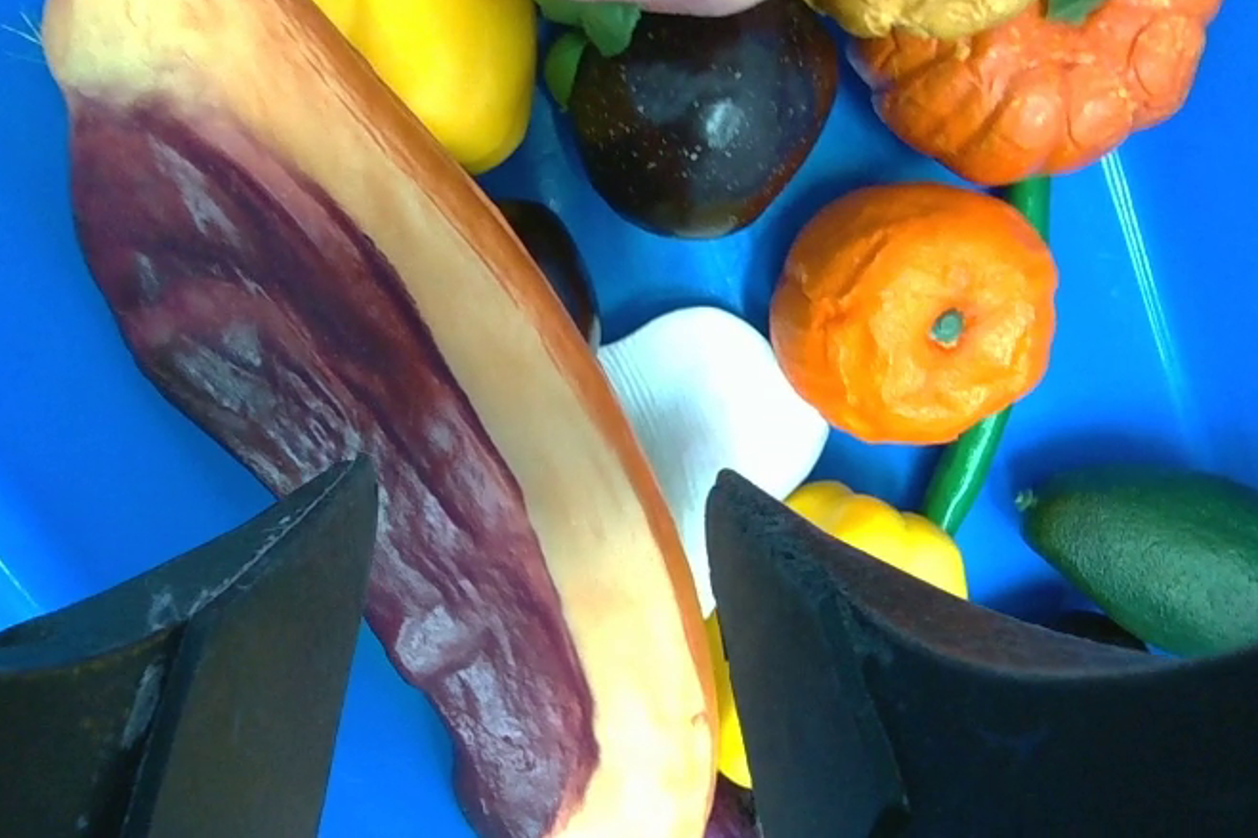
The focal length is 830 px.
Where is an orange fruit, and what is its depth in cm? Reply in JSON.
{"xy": [913, 308], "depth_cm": 19.8}
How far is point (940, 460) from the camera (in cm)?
26.2
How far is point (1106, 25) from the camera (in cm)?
17.6
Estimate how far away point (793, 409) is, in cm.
24.0
